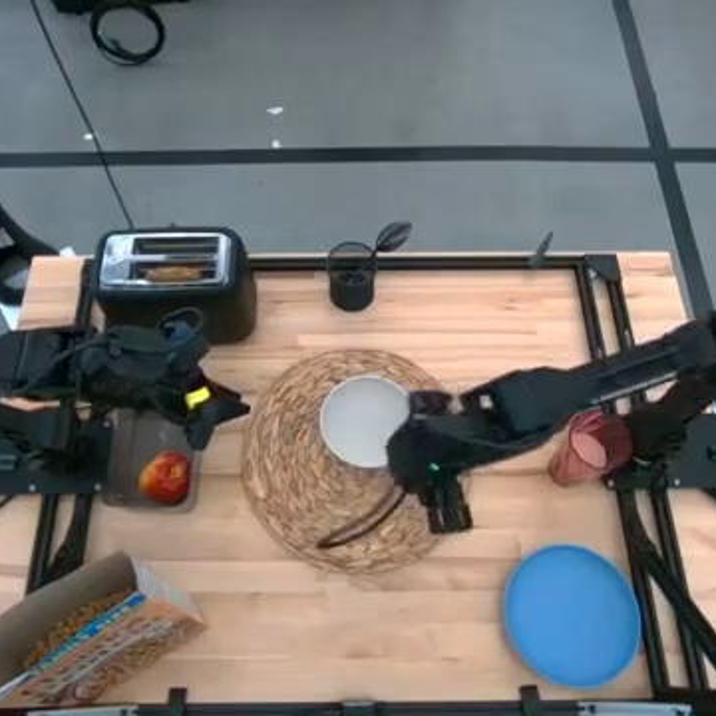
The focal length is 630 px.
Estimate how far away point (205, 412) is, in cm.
70.0
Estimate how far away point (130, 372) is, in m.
0.642
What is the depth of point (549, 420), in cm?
63.2
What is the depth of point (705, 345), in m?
0.630
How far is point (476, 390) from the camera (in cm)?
67.7
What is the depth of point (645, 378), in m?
0.633
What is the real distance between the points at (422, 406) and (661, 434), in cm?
35.1
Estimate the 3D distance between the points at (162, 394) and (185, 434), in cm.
6.1
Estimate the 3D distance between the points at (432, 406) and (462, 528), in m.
0.153
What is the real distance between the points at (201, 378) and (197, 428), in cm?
11.9
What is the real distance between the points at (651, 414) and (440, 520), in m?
0.363
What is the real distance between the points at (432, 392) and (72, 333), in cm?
43.5
